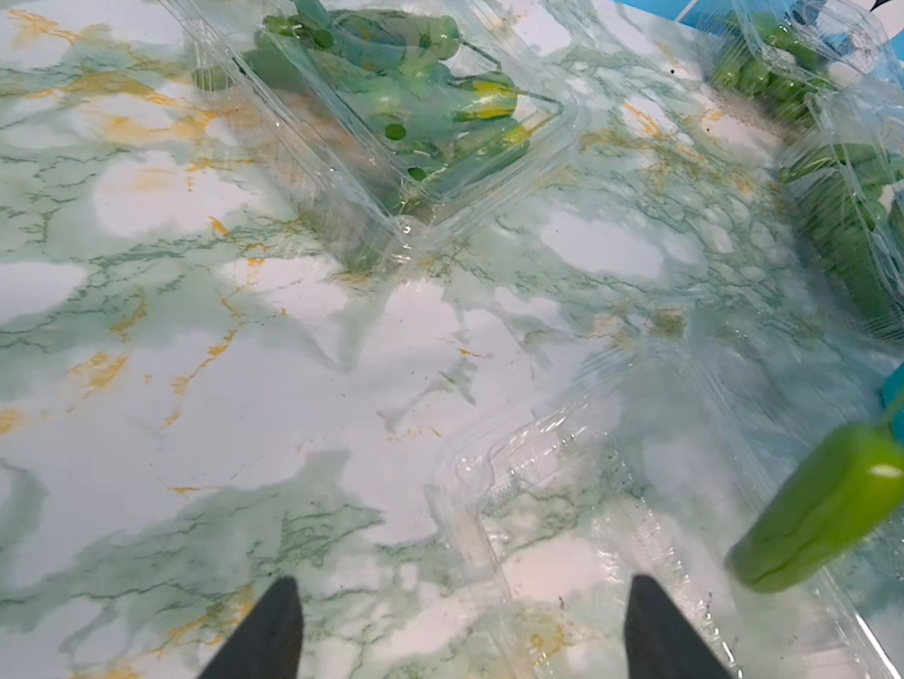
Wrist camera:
Question: To get the tool pointing straight at the container @ column 365, row 76, which way do I go and by how much?
Answer: Translate 3.8cm left and 4.8cm up.

Question: Along the approach axis only, how far from the fingertips to the container @ column 365, row 76?
Answer: 20.0cm.

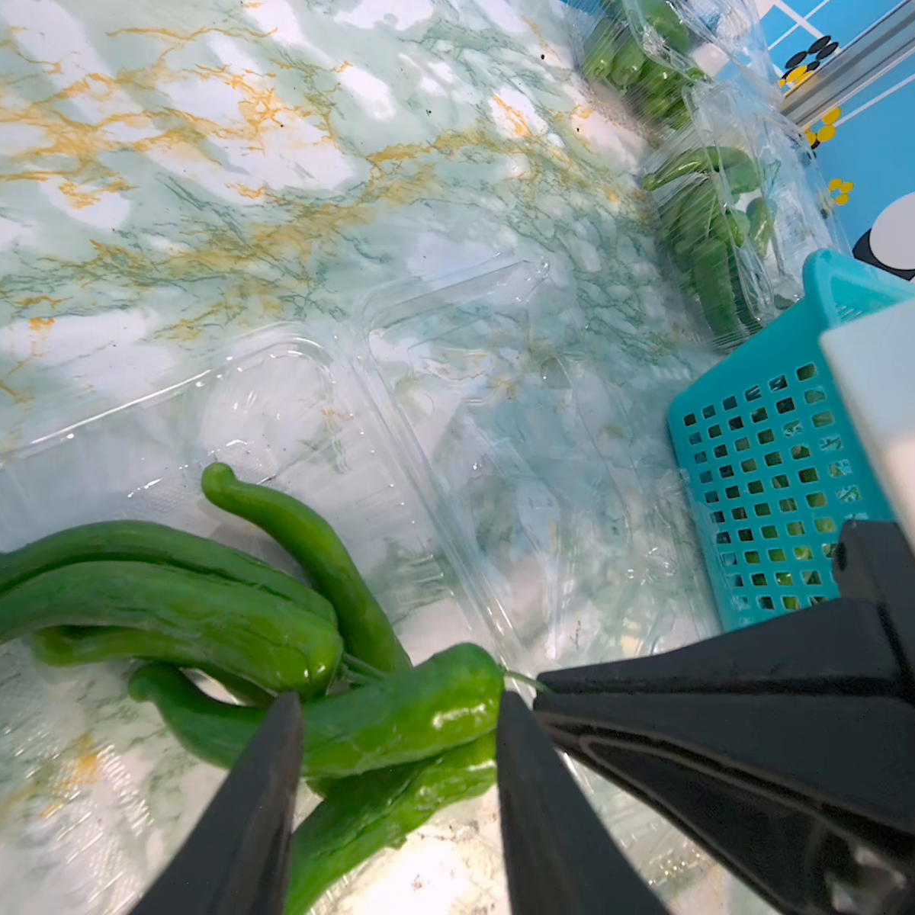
Question: Along the approach axis only, how far from the fingertips to the curved pepper @ column 291, row 522?
Answer: 7.8cm.

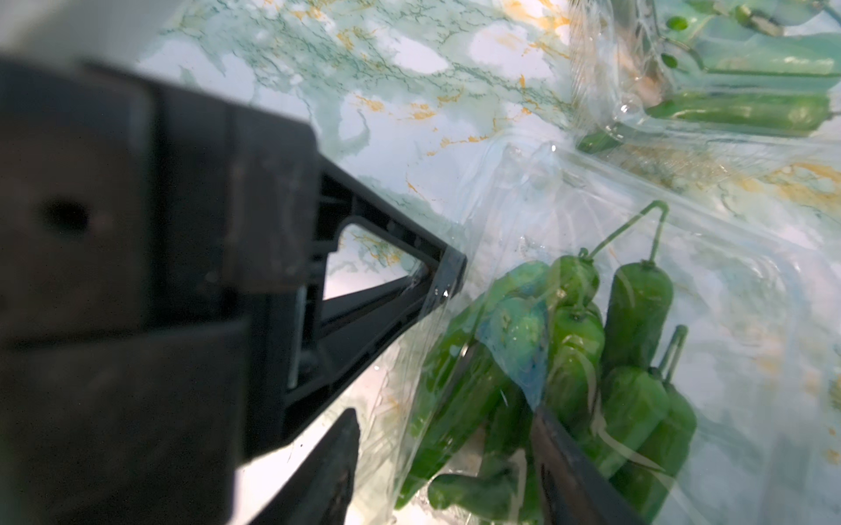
Question: Along the approach axis only, how far from the fingertips to the container @ column 754, row 288?
Answer: 8.5cm.

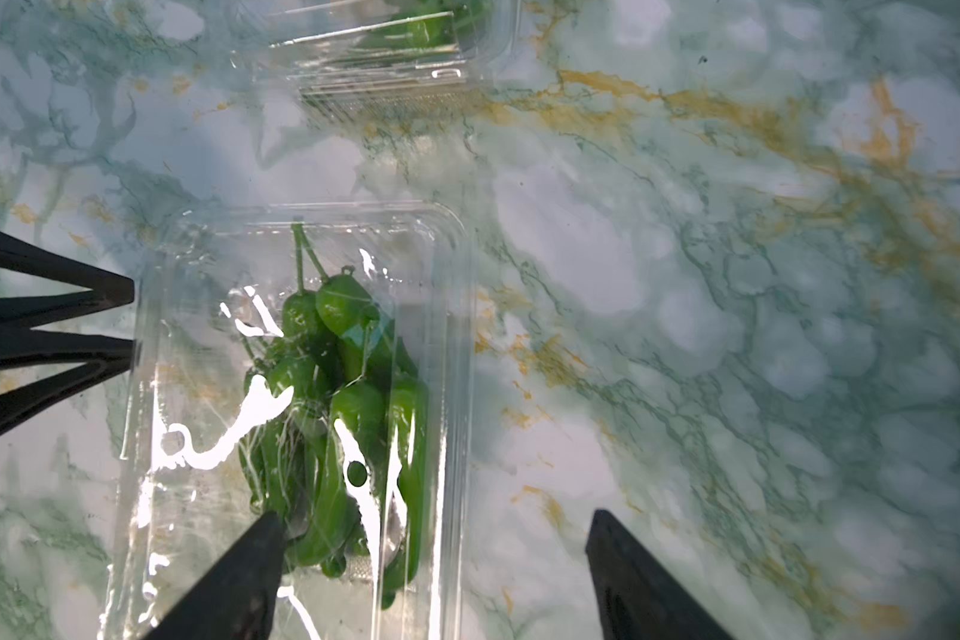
Question: Along the approach axis only, how far from the fingertips to the container @ column 220, row 276?
Answer: 14.6cm.

